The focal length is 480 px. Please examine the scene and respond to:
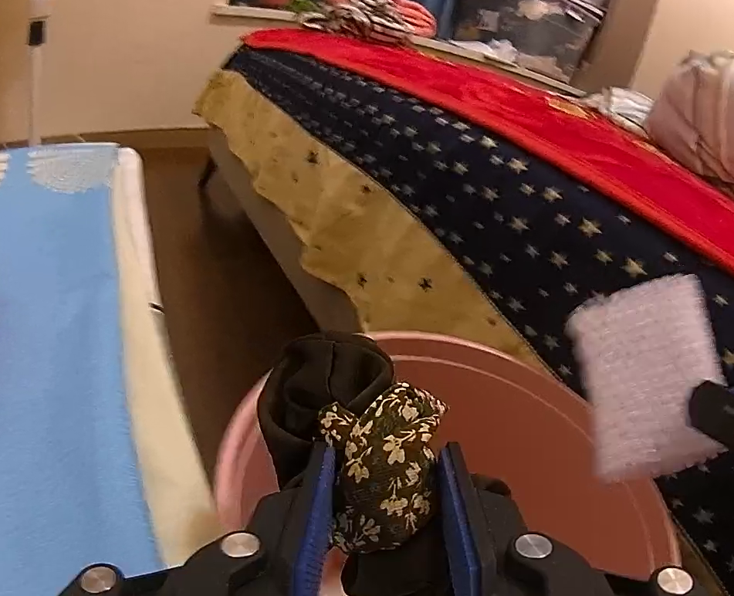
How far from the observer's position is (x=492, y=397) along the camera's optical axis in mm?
317

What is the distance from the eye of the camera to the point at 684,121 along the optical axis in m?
0.633

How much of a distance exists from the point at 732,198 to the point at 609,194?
457 millimetres

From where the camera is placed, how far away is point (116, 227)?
0.311 meters

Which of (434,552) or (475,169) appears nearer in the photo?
(434,552)

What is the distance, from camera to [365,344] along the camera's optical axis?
139 mm

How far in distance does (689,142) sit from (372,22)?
0.646m

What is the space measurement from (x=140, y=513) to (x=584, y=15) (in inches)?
103.19

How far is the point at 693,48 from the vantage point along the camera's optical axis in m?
2.064

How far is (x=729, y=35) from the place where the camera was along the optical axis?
1930mm

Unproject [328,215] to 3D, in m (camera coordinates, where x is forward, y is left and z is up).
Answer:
(0.530, 0.044, 0.094)

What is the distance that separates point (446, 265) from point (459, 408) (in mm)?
126

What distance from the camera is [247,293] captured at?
0.951 m

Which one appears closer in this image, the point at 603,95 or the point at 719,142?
the point at 719,142

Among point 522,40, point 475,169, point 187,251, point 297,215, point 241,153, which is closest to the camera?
point 475,169

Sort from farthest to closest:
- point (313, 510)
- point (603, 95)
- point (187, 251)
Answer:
1. point (603, 95)
2. point (187, 251)
3. point (313, 510)

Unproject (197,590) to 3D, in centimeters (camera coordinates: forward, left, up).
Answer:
(6.2, 2.8, -4.6)

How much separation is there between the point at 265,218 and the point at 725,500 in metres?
0.724

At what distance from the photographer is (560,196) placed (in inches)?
11.89

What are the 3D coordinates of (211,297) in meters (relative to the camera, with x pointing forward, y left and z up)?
(0.913, 0.310, 0.004)

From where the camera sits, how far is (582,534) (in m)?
0.269

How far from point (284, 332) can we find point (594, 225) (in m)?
0.676

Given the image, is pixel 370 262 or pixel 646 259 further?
pixel 370 262
